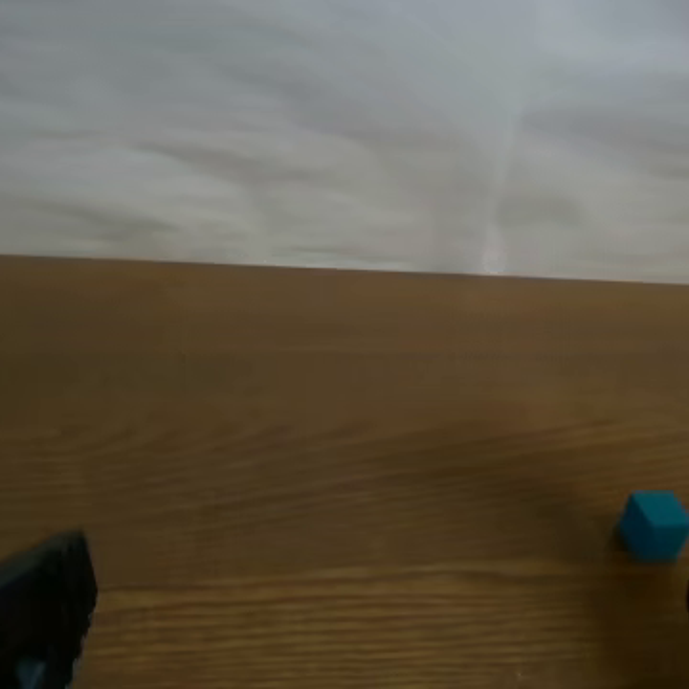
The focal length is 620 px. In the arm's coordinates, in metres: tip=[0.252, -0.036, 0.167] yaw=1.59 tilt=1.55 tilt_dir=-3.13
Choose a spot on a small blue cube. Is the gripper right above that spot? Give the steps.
Small blue cube: pixel (653, 523)
Going straight down, the gripper lands: below the picture
Offset right in the picture ≈ 0.155 m
Offset up in the picture ≈ 0.192 m
Picture right, in the arm's axes = (cos(yaw), sin(yaw)) = (cos(1.59), sin(1.59)) = (-0.019, 1.000)
Picture up, in the arm's axes = (-sin(yaw), cos(yaw)) = (-1.000, -0.019)
Move = offset right · picture right + offset up · picture up = 0.155 · (-0.019, 1.000) + 0.192 · (-1.000, -0.019) = (-0.195, 0.151) m
Target = tip + move = (0.252, -0.036) + (-0.195, 0.151) = (0.057, 0.115) m
Distance to move = √((-0.195)² + 0.151²) = 0.247 m
Lined up (within 0.02 m)? 0.247 ≥ 0.02, so no
